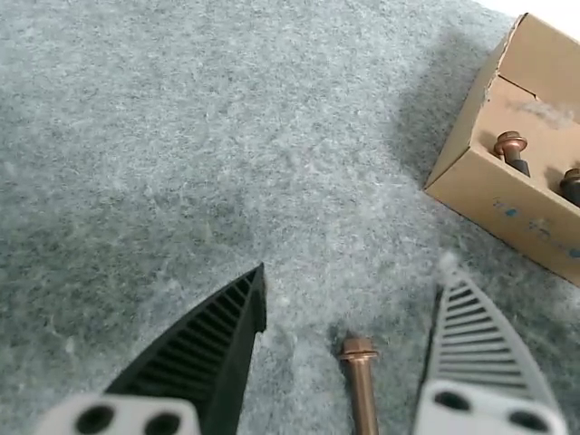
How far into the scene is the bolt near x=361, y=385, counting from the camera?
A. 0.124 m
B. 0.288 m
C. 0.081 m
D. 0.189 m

D. 0.189 m

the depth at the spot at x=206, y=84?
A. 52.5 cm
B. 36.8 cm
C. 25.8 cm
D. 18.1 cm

C. 25.8 cm

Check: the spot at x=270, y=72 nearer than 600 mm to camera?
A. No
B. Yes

B. Yes

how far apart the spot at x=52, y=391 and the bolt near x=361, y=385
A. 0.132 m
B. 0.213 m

A. 0.132 m

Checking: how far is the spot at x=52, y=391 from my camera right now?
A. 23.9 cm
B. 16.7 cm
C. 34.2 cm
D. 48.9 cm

B. 16.7 cm

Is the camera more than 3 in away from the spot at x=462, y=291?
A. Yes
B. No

A. Yes

